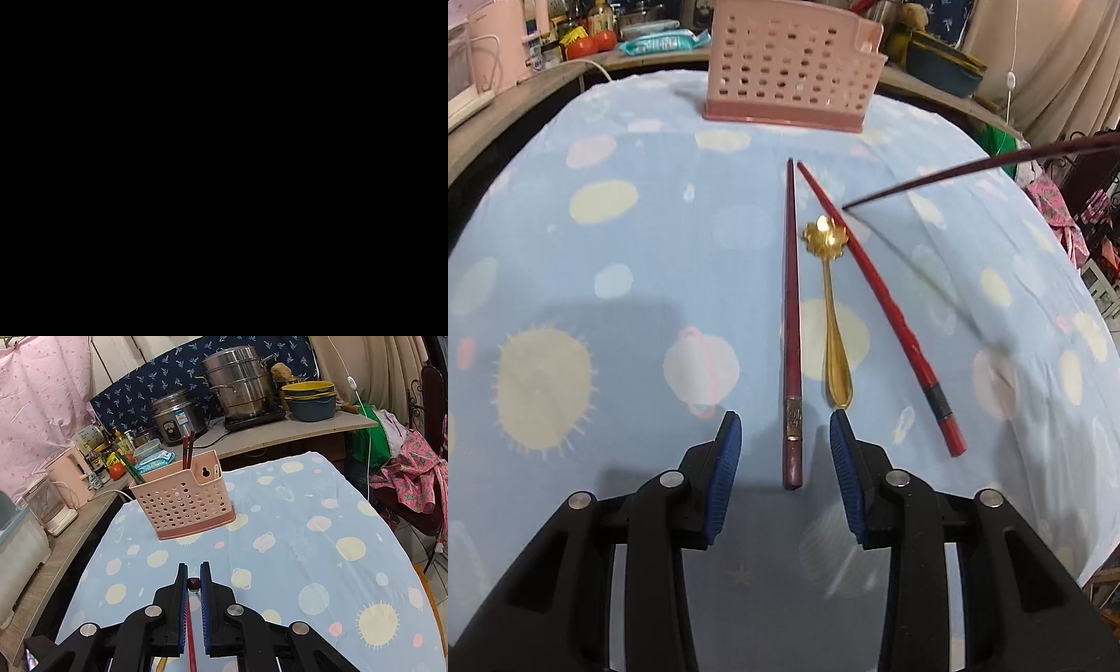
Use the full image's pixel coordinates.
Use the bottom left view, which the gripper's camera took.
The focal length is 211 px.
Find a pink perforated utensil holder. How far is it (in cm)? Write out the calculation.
Location: (183, 500)
Edge pixels: (142, 509), (224, 481)
Size in pixels = √((224 - 142)² + (509 - 481)²) = 87 px
Actual size ≈ 18.5 cm
Distance = focal length · actual size / size in pixels = 211 · 18.5 / 87 = 44.9 cm
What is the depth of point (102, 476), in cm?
103.6
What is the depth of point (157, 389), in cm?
110.9
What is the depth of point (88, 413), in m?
1.192
